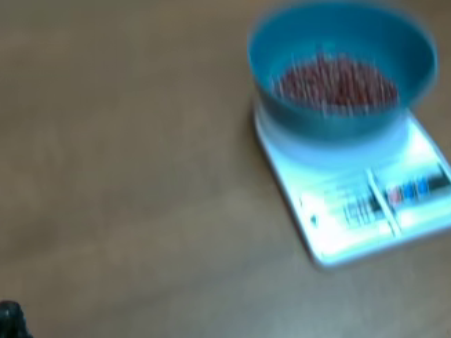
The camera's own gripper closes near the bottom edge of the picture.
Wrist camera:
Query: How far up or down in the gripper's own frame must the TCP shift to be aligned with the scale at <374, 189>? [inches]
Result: Down by 4.9 in
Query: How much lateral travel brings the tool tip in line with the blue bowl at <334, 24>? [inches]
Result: Right by 3.5 in
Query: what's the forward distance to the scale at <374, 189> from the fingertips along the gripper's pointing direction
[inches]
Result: 11.3 in
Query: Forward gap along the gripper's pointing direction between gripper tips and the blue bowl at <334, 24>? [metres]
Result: 0.415 m
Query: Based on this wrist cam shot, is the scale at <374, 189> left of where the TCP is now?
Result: No
